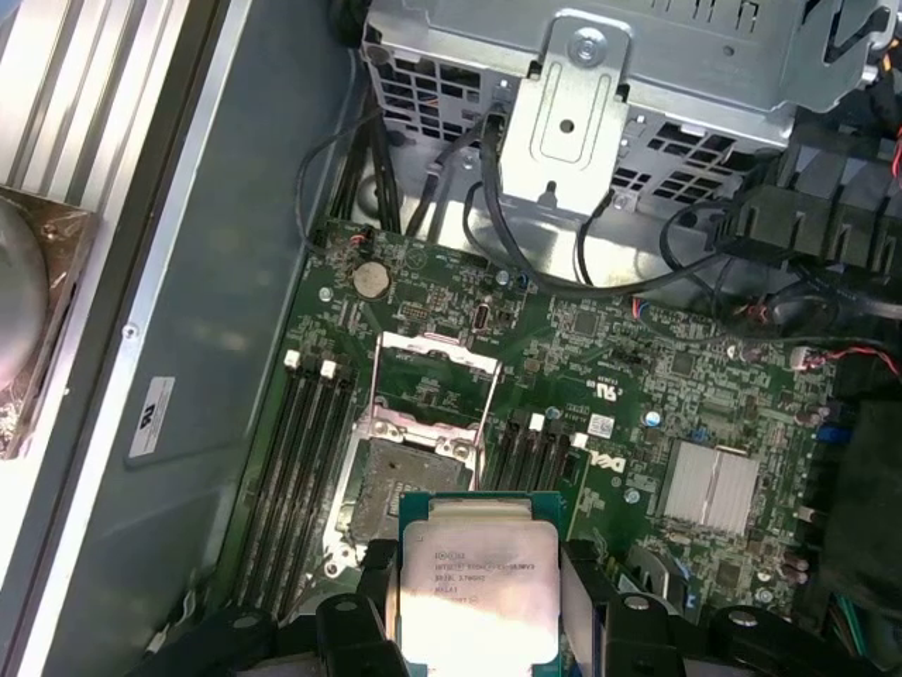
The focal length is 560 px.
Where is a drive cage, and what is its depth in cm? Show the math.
Position in the image: (592, 100)
Edges: (384, 108), (832, 108)
Size in the image = 832 - 384 = 448 px
Physical size: about 20.9 cm
Distance from the camera = focal length * physical size / size in the image = 560 * 20.9 / 448 = 26.1 cm
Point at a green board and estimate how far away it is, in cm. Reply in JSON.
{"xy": [634, 366], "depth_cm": 31.2}
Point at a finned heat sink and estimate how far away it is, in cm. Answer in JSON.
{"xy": [712, 487], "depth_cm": 29.7}
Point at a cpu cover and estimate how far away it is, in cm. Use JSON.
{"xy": [420, 347], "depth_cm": 27.1}
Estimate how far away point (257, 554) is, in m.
0.305
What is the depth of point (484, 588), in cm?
15.2
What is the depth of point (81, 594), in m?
0.192
